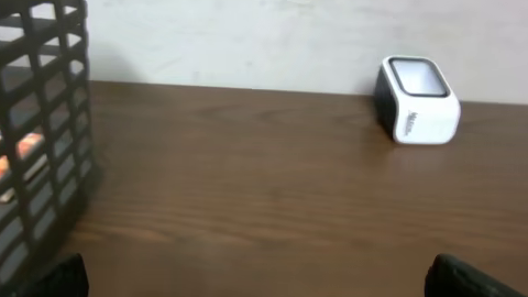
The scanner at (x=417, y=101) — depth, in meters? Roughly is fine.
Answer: approximately 0.47 m
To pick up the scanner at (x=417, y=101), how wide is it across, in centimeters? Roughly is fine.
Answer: approximately 12 cm
